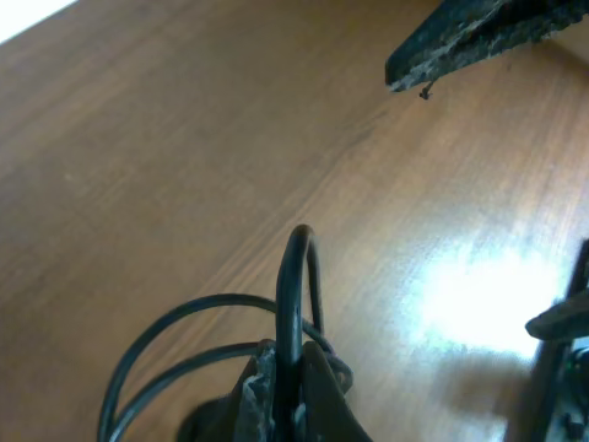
the spot at (528, 349) camera distance ... 44.6 cm.
the spot at (419, 407) ↔ the spot at (77, 294) distance ... 35.4 cm.
the spot at (468, 205) camera range ... 51.5 cm.
camera-to-spot at (58, 329) distance ... 36.6 cm.
the spot at (77, 294) depth value ... 38.2 cm.
the spot at (466, 28) observed depth ... 9.9 cm.
3D distance between the spot at (58, 329) and the spot at (400, 267) ... 35.6 cm.
distance from camera to the spot at (400, 267) ... 46.0 cm.
